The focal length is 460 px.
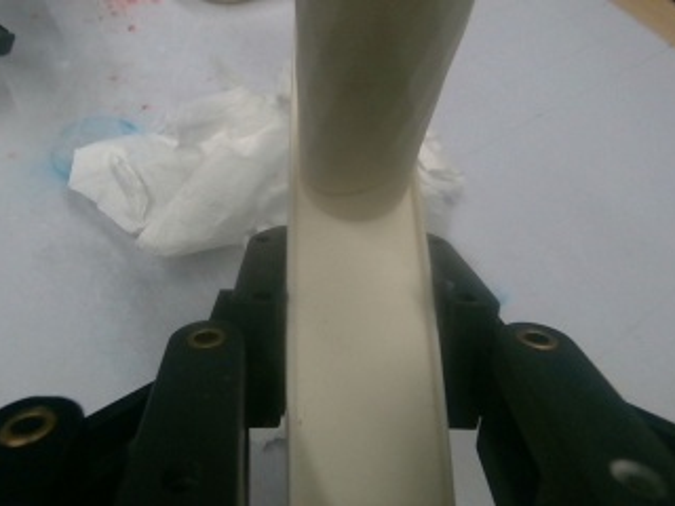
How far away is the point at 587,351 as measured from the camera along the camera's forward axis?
0.216 m

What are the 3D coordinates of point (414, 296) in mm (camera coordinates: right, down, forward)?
(14, 8, 87)

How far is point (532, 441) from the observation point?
0.060 metres

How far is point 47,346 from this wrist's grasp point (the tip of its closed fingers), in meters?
0.137

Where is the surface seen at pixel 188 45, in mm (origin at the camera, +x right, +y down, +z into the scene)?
(-90, -126, 271)

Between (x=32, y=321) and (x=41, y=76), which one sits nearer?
(x=32, y=321)

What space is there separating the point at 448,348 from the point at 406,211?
3.0cm

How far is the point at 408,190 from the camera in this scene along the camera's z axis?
100 millimetres

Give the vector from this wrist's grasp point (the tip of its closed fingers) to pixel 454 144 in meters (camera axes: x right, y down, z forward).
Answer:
(0.065, -0.068, 0.153)

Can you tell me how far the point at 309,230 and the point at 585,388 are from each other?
2.15 inches

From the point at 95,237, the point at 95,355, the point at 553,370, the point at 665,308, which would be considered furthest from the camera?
the point at 665,308

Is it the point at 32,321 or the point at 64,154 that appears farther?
the point at 64,154

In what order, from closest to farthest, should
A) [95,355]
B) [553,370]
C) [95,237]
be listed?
[553,370]
[95,355]
[95,237]

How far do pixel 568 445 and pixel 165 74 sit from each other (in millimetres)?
269

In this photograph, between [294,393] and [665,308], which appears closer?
[294,393]

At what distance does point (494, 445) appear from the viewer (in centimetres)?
7.4

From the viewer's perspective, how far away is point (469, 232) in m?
0.238

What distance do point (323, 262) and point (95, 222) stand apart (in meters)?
0.159

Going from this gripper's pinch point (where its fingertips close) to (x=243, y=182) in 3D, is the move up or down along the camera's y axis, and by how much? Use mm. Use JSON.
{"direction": "up", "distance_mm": 37}

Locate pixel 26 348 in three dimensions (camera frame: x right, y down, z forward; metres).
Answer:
(-0.124, 0.038, 0.174)

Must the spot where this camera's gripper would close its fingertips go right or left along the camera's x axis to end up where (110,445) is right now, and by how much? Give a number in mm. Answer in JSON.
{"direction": "left", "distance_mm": 34}

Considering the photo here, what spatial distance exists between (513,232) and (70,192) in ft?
0.725

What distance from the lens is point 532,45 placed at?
1.069ft

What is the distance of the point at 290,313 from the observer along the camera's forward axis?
3.32 inches

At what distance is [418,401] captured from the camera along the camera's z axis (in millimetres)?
77

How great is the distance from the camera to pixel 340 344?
82 millimetres
